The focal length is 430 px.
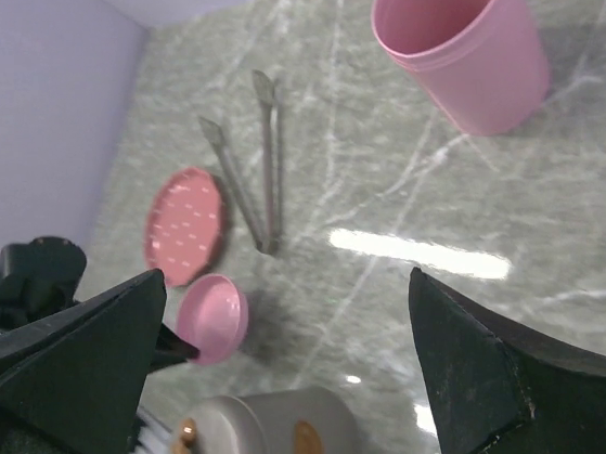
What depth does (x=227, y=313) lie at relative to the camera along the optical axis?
544 mm

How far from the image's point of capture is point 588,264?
0.350 m

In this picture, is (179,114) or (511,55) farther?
(179,114)

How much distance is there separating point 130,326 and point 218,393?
1.647 ft

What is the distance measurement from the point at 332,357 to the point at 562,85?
35.7 cm

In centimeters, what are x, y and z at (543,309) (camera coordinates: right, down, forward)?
(20.5, 7.0, 36.3)

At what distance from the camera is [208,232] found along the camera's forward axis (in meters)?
0.645

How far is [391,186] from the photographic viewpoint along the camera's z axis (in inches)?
18.88

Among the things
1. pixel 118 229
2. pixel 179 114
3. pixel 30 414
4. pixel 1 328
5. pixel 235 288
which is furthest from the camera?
pixel 118 229

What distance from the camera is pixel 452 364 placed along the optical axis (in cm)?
10.5

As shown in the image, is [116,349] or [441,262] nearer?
[116,349]

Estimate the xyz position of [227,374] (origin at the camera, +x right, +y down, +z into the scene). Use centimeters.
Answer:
(-10.2, 19.9, 57.4)

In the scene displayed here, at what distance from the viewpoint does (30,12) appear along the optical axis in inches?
31.64

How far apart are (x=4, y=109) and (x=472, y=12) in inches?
32.40

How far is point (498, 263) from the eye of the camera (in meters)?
0.393

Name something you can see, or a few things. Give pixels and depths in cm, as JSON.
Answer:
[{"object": "dotted plate", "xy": [185, 223], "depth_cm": 68.7}, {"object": "pink cup", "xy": [465, 44], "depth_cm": 30.1}, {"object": "table", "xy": [378, 176], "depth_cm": 49.3}]

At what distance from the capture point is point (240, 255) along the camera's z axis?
1.995 feet

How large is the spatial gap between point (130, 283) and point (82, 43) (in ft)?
3.094
